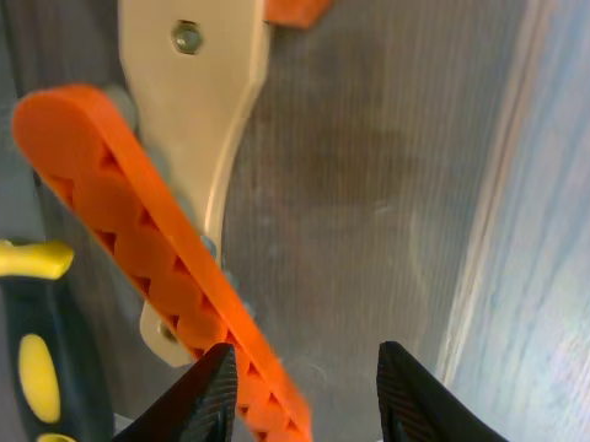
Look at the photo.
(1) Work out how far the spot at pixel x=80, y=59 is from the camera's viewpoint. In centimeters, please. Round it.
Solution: It's roughly 12 centimeters from the lens.
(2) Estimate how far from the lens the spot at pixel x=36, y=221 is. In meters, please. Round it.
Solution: The camera is 0.14 meters from the spot at pixel x=36, y=221.
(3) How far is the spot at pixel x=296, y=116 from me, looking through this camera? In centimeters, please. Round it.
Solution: It's roughly 12 centimeters from the lens.
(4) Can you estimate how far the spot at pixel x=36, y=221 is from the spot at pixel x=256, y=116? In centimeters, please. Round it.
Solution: ~8 centimeters
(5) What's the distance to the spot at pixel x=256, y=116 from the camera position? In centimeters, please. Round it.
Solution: Depth: 12 centimeters.
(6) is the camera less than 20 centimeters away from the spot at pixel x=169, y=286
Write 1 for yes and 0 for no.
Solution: 1
